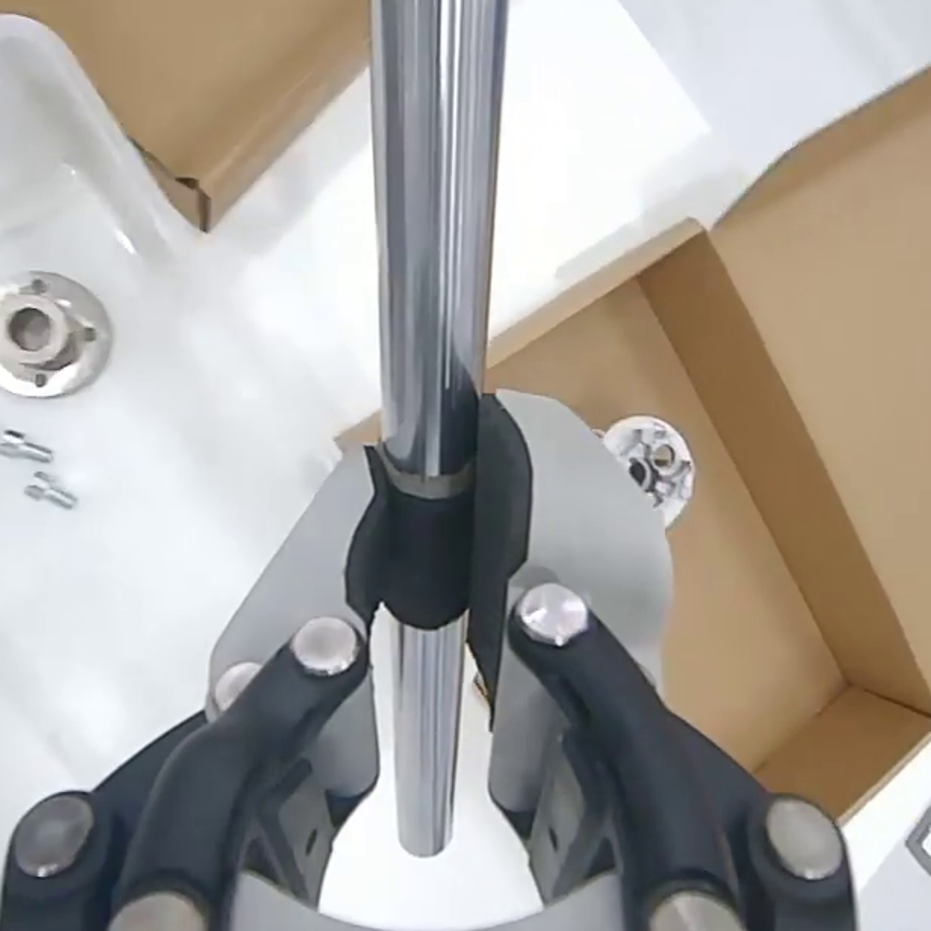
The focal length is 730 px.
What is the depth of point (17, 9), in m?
0.33
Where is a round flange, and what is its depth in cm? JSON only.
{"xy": [37, 331], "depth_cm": 32.5}
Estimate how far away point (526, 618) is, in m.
0.08
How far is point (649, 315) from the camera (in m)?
0.41
